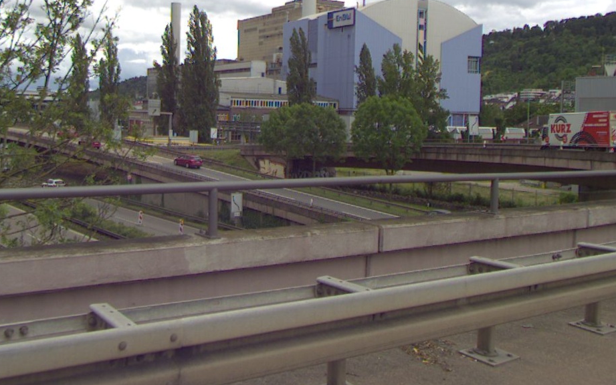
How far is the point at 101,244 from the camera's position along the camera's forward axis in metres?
48.3

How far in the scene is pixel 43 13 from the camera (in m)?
10.9

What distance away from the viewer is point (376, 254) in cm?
533

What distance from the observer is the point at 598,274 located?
15.8ft

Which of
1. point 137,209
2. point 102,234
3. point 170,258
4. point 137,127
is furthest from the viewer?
point 137,209

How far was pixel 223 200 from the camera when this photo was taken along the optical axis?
198 feet

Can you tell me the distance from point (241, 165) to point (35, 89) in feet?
208

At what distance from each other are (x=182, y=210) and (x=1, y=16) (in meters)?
54.5

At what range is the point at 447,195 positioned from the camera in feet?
270

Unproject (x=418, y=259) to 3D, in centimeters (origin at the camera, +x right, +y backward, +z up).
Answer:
(87, -570, -51)

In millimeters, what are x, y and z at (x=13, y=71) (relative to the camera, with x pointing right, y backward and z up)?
(-4898, -10279, 1924)

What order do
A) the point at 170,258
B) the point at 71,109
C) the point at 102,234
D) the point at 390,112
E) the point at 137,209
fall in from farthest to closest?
the point at 390,112, the point at 137,209, the point at 102,234, the point at 170,258, the point at 71,109

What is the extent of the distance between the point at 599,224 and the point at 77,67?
26.8ft

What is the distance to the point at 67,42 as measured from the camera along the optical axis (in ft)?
33.7

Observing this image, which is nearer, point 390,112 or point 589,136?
point 589,136

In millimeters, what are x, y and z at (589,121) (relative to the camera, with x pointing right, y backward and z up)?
(20677, -53164, 5314)

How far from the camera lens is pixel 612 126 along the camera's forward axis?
167 feet

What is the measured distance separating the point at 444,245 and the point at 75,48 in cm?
793

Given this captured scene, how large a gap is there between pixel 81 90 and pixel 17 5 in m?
2.12

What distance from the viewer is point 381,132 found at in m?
68.9

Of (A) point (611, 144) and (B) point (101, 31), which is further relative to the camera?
(A) point (611, 144)

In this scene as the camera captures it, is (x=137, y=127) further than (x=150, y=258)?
No

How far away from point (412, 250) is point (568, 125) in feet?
177
